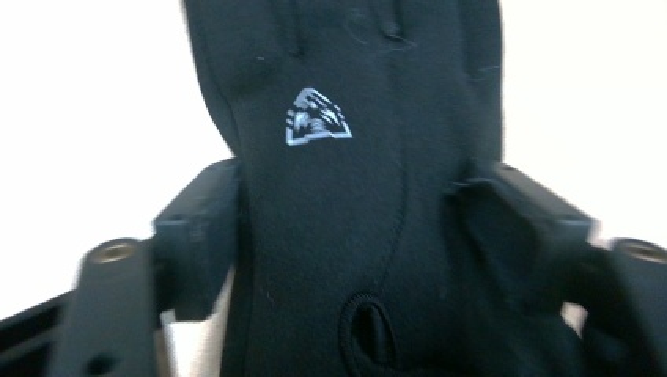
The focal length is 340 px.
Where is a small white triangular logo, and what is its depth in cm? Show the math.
Position in the image: (315, 120)
Endpoints: (286, 118), (339, 111)
Size in the image = √((339 - 286)² + (118 - 111)²) = 53 px
Actual size ≈ 1.8 cm
Distance = focal length · actual size / size in the image = 340 · 1.8 / 53 = 11.5 cm
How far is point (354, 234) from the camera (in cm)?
10.0
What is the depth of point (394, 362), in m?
0.096
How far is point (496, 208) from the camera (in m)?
0.088
